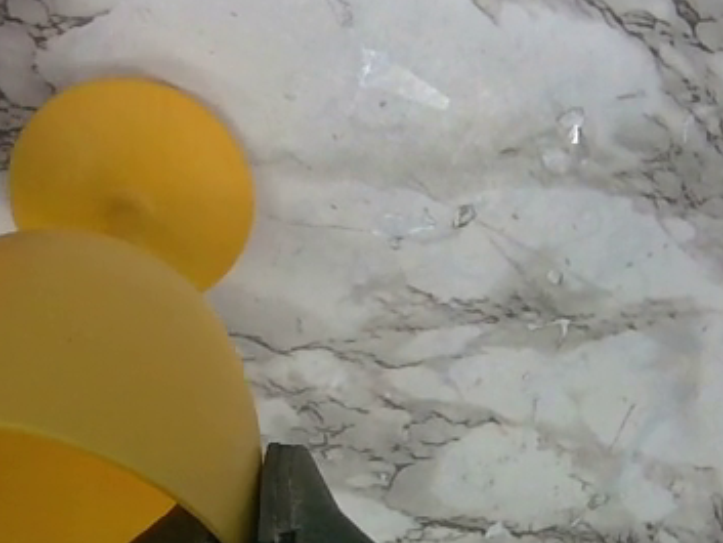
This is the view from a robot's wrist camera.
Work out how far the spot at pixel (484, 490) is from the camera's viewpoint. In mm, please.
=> Maybe 317 mm.
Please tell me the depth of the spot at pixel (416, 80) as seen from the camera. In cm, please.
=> 26.3 cm, roughly.
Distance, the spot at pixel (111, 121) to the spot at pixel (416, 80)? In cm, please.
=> Best guess: 9.5 cm.
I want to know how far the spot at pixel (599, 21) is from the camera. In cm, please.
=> Estimated at 26.7 cm.
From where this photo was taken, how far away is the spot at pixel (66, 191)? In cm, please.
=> 24.4 cm from the camera.
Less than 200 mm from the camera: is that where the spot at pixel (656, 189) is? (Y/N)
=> N
